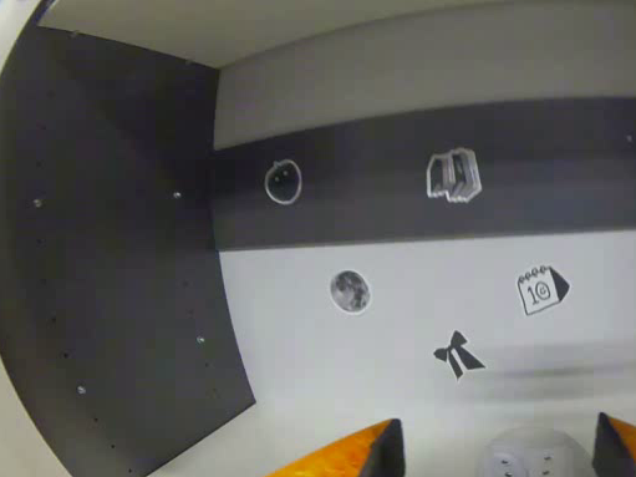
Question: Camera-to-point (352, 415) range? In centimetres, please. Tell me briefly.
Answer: From the viewpoint of this photo, point (352, 415) is 37.5 centimeters away.

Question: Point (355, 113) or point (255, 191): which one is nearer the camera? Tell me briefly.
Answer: Point (355, 113) and point (255, 191) differ in depth, and the closer of them is point (355, 113).

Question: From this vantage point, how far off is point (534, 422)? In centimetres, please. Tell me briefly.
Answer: In this image, the depth of point (534, 422) is roughly 27.9 centimeters.

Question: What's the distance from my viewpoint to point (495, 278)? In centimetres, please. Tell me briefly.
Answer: From the viewpoint of this photo, point (495, 278) is 28.5 centimeters away.

